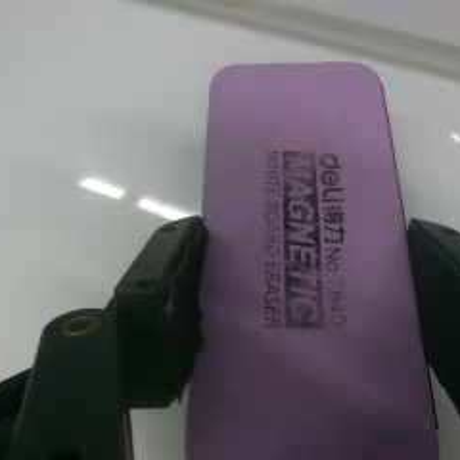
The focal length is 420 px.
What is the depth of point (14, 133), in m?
0.15
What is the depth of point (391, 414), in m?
0.08
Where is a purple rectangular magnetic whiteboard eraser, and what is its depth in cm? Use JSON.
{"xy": [309, 386], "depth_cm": 8.2}
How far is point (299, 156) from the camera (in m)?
0.10
